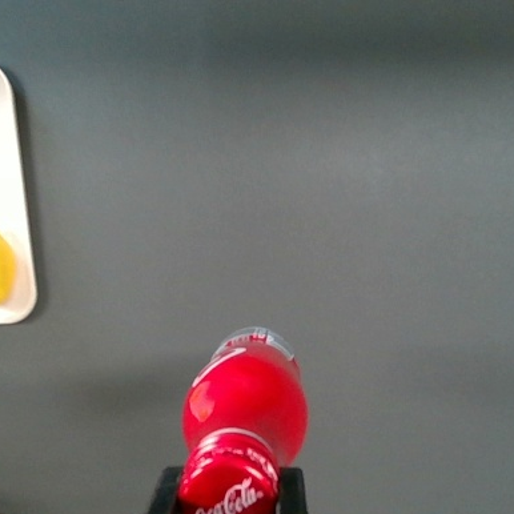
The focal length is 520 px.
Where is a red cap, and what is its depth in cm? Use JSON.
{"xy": [229, 480], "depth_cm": 13.4}
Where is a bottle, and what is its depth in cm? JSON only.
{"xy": [244, 406], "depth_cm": 18.0}
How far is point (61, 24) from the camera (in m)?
0.495
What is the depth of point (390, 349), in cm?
54.6
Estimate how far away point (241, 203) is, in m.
0.522
